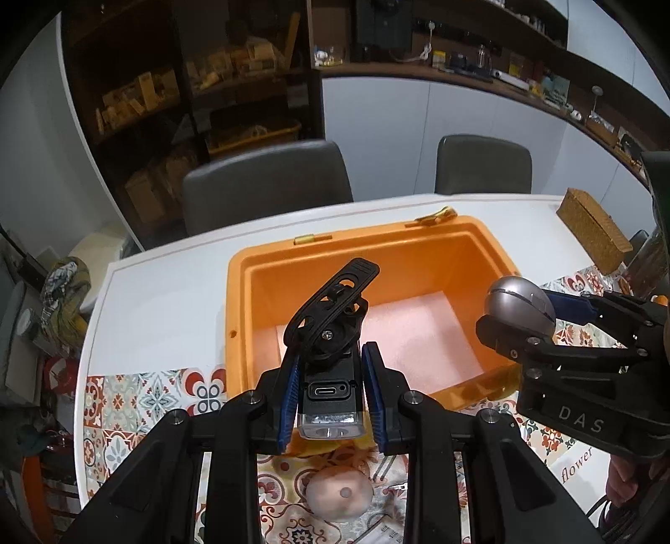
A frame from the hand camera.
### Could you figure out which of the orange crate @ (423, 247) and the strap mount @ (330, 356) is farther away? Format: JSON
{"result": "orange crate"}

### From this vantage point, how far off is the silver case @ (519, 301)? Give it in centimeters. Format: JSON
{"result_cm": 12.2}

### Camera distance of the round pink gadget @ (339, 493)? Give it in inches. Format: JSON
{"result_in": 7.8}

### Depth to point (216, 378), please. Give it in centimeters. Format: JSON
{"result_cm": 31.2}

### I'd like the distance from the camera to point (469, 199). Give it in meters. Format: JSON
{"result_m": 0.541}

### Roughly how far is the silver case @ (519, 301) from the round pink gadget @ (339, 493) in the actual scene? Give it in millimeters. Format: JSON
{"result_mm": 240}

